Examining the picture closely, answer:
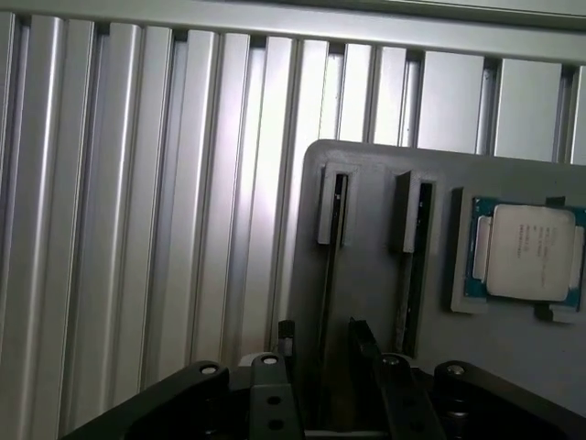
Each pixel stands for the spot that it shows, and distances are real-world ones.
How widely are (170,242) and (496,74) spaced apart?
0.19 m

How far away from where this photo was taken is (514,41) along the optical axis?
181 millimetres

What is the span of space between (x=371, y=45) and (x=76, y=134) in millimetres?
158

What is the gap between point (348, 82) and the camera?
183 mm

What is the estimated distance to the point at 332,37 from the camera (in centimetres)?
18.2

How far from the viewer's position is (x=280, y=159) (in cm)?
18.3

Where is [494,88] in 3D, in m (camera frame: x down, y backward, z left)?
(-0.070, -0.184, -0.104)

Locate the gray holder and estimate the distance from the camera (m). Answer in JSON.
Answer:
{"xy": [513, 366], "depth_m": 0.174}

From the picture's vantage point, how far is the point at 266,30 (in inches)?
7.17

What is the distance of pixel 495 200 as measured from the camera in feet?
0.54

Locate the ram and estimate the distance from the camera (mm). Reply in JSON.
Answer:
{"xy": [331, 274], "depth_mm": 170}

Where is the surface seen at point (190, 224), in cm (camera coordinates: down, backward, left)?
(0.0, -18.3, 5.2)

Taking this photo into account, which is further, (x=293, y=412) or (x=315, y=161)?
(x=315, y=161)

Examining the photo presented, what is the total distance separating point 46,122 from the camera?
0.18 meters

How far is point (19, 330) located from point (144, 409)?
5.89 inches

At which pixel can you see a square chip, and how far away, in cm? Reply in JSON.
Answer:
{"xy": [528, 253], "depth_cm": 16.0}

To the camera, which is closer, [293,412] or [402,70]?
[293,412]

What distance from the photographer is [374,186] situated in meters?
0.17

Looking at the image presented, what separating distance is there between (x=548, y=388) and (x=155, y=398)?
185 mm

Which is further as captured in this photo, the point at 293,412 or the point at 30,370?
the point at 30,370
